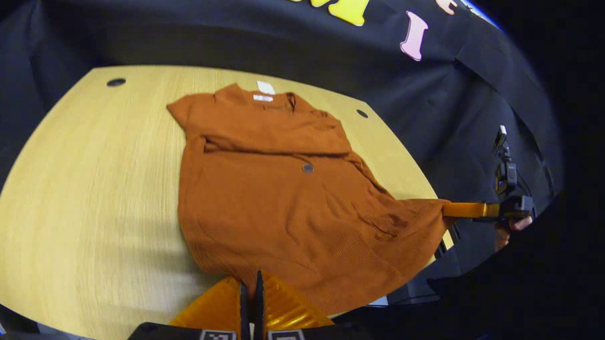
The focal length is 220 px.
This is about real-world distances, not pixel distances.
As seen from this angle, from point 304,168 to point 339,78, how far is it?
551mm

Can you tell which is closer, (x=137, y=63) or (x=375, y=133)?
(x=137, y=63)

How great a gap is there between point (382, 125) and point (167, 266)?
85.6 cm

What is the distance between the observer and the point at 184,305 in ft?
0.500

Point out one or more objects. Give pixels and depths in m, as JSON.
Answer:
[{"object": "garment", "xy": [283, 203], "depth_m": 0.303}, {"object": "table", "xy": [96, 210], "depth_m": 0.164}]

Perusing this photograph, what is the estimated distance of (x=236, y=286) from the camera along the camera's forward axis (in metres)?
0.113

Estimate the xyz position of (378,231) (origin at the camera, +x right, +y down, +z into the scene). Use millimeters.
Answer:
(134, 112, 333)

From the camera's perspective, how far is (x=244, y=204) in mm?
272

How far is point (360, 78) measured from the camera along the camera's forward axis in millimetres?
749

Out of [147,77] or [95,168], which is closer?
[95,168]

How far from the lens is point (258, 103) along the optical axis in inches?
18.59

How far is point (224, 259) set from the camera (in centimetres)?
20.3

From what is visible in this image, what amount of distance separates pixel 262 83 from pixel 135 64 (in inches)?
16.31

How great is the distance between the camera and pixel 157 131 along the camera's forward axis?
294 millimetres

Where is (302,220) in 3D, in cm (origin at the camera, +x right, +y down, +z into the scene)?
(0.2, 8.0, 29.2)

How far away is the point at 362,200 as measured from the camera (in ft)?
1.290

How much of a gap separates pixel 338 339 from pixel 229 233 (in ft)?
0.668
